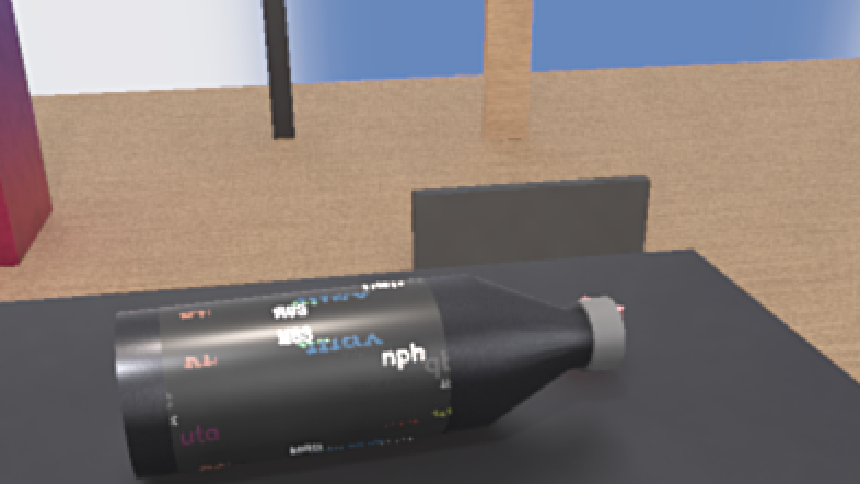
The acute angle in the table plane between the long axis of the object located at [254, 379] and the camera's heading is 75 degrees.
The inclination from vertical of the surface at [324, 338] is 50 degrees.
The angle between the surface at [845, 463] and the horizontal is 0 degrees.
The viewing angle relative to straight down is 70 degrees.
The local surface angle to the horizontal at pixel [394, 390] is 82 degrees.
